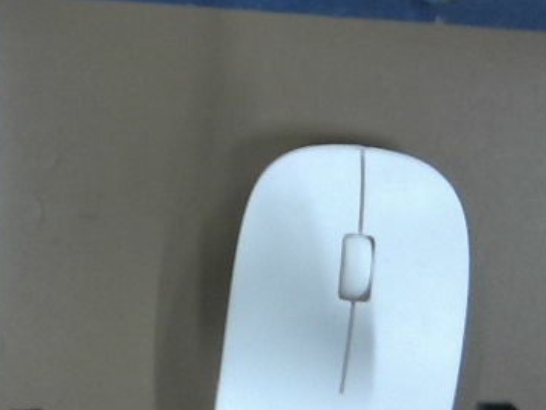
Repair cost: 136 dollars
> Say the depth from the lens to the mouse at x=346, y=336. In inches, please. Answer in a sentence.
The camera is separated from the mouse at x=346, y=336 by 7.0 inches.
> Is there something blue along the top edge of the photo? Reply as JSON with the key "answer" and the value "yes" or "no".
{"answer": "yes"}
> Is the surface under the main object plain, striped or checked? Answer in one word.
Plain
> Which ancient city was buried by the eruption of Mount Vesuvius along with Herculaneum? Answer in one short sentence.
Pompeii was buried along with Herculaneum.
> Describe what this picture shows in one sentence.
A white computer mouse with a scroll wheel lies on a plain brownish surface, with a strip of blue along the top.
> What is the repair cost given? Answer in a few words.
136 dollars
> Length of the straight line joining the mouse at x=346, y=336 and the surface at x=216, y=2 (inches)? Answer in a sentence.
The straight-line distance between the mouse at x=346, y=336 and the surface at x=216, y=2 is 3.5 inches.
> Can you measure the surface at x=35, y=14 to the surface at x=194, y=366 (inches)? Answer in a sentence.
The surface at x=35, y=14 and the surface at x=194, y=366 are 4.0 inches apart.
